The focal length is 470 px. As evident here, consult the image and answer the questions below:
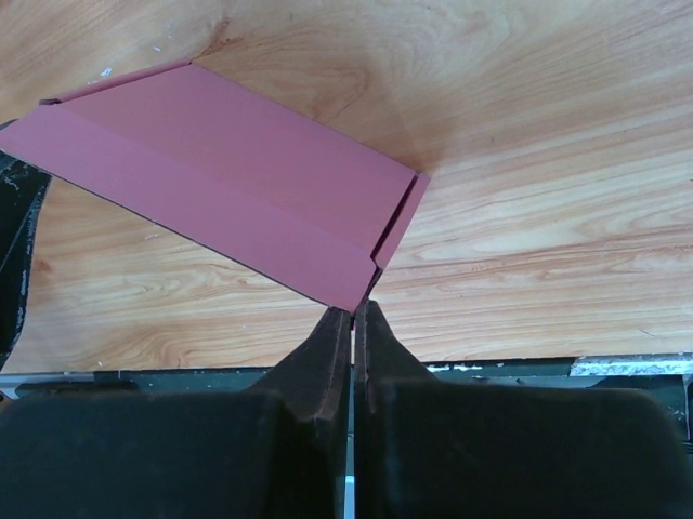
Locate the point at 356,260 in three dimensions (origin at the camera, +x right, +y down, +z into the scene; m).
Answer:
(0.003, 0.000, 0.152)

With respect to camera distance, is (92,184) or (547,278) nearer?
(92,184)

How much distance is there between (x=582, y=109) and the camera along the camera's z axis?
0.17 meters

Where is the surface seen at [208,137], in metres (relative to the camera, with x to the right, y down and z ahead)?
(-0.052, -0.046, 0.174)

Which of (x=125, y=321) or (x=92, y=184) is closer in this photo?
(x=92, y=184)

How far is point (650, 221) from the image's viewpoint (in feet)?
0.61

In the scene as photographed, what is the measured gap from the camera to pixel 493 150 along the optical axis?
7.61 inches

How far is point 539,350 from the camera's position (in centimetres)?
24.5

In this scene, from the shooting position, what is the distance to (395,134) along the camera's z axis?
20.4cm

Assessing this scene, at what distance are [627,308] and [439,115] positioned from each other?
12.6cm

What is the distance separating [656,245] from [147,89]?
0.719 ft

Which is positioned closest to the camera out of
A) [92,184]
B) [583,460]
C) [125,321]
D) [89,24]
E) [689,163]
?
[583,460]

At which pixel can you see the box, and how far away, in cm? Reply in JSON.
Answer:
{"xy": [223, 199], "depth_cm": 15.4}

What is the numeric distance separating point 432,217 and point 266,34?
0.361 ft

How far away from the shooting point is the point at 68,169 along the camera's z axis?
0.15 meters

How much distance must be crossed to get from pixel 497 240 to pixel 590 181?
4.7cm

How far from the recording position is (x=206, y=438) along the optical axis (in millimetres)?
32

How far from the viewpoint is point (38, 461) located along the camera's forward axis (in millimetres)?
31
